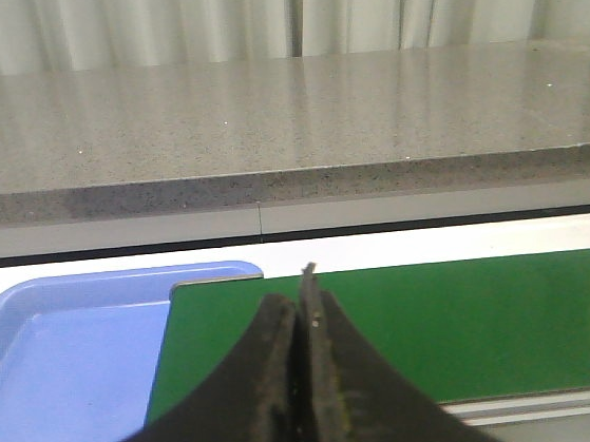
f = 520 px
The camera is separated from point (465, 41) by 117.8 cm.
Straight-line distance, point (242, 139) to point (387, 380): 62.2 cm.
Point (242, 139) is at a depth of 67.8 cm.
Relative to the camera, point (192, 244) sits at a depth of 62.4 cm.
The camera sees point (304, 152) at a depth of 62.5 cm.
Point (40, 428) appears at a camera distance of 39.6 cm.
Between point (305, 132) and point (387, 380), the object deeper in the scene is point (305, 132).
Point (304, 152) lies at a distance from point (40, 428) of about 38.6 cm.
